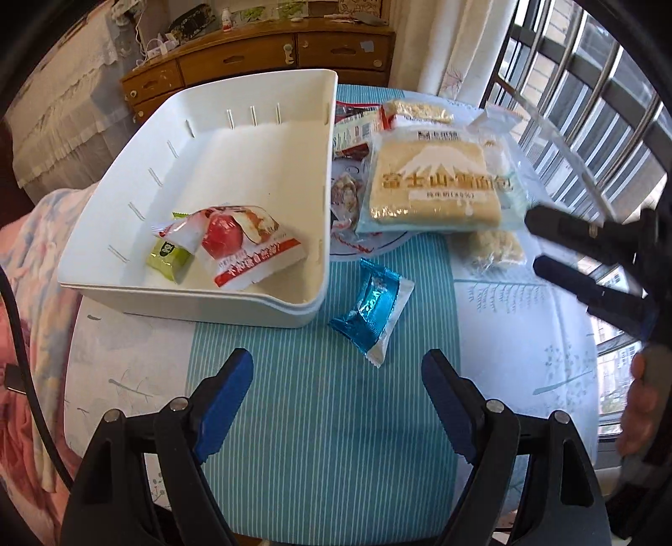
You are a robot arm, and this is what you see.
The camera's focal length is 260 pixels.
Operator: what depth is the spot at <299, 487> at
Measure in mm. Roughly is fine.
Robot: 153 mm
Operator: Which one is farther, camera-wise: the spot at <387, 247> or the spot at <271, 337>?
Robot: the spot at <387, 247>
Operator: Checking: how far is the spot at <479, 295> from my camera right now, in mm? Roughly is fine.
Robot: 220 mm
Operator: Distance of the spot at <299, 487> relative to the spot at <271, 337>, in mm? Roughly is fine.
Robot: 126 mm
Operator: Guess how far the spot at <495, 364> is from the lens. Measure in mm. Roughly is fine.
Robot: 193 mm
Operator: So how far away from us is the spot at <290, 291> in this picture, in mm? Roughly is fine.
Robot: 221 mm
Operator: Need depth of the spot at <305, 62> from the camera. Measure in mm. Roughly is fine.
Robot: 692 mm
